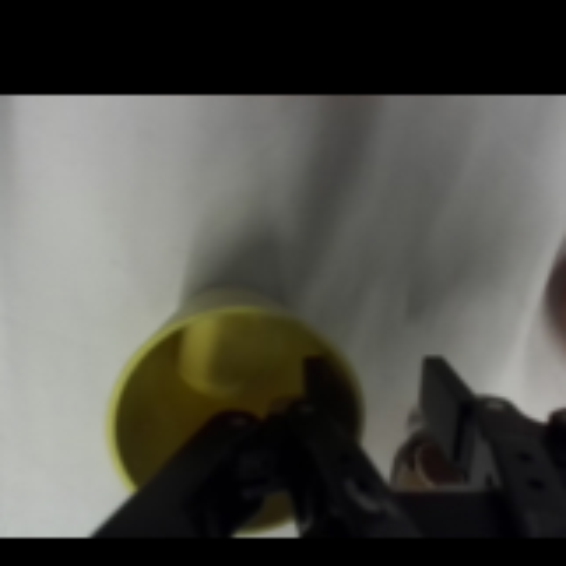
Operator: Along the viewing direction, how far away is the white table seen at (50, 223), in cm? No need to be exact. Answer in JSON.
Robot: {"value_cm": 19}
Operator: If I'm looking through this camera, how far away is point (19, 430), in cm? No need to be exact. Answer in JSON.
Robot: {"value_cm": 21}
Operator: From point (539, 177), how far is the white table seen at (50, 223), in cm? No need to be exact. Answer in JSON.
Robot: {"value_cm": 22}
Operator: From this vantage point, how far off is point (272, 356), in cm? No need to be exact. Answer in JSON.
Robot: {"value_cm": 19}
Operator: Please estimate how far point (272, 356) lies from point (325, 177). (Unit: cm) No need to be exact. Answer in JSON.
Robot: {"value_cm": 8}
